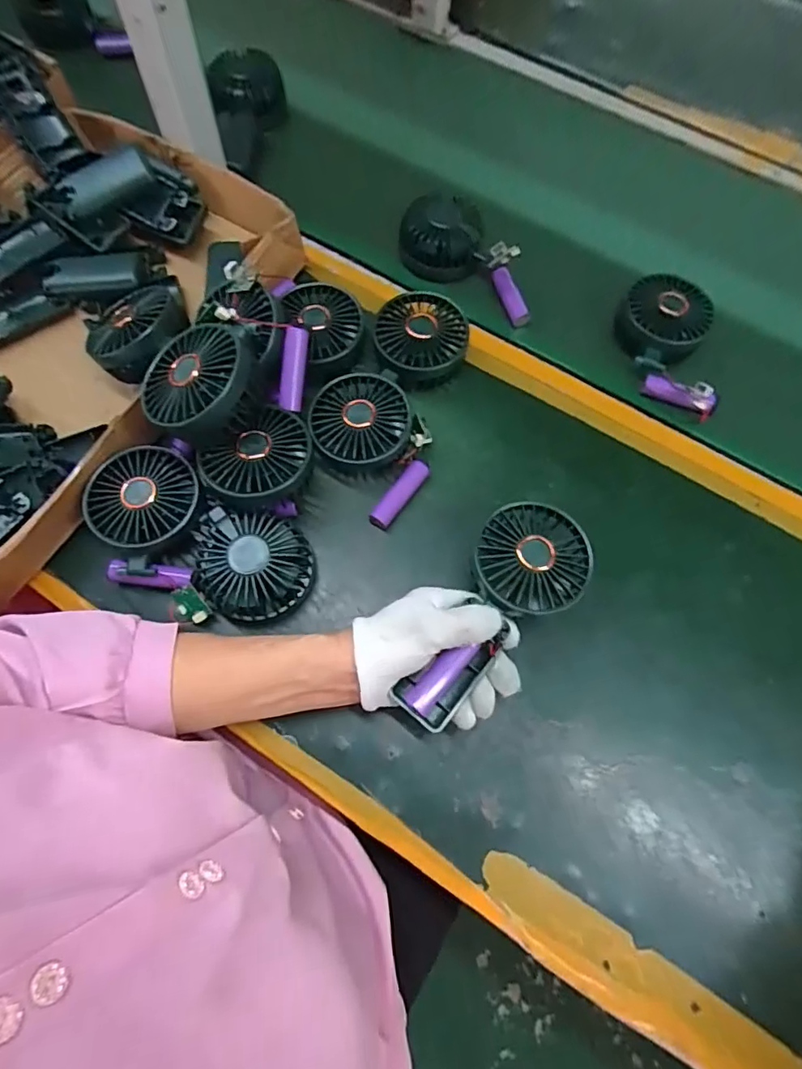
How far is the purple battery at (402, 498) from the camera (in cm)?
46.0
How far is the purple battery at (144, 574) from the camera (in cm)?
42.9
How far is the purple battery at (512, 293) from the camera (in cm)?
56.7
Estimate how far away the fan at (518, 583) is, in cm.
38.9
